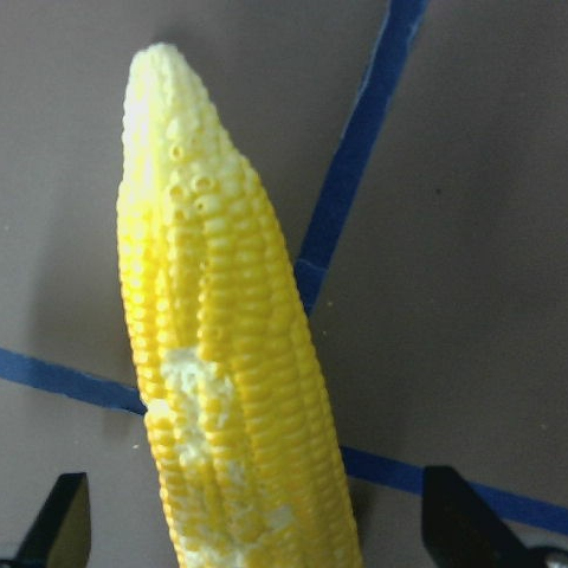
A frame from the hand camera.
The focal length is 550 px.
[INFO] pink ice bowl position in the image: not visible
[INFO] corn position in the image: (x=223, y=389)
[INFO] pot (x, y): no pot in view
